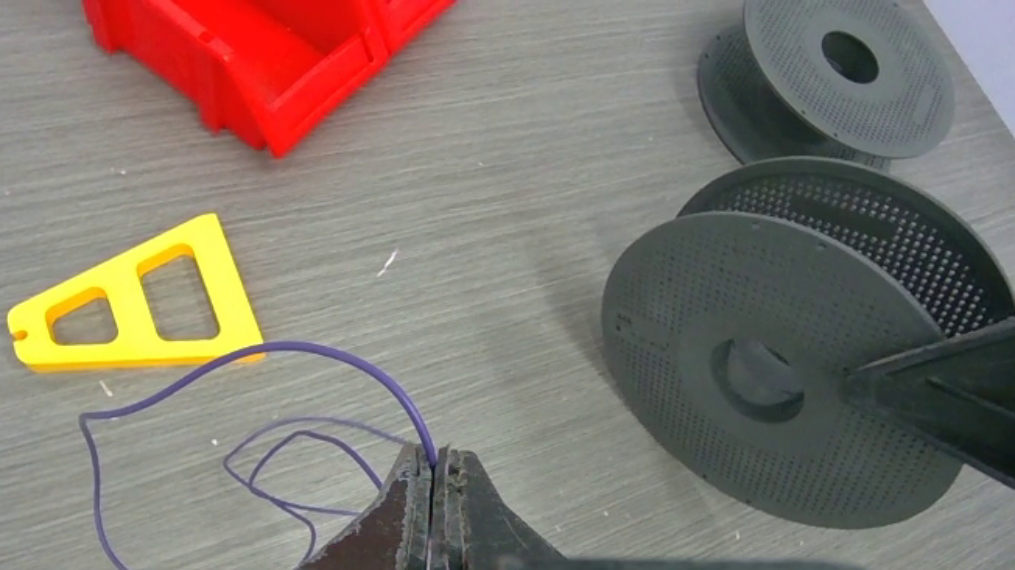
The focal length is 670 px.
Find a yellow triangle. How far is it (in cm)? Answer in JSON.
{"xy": [136, 296], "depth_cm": 38.2}
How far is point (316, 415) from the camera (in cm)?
40.1
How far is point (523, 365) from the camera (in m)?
0.447
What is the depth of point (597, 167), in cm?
52.2
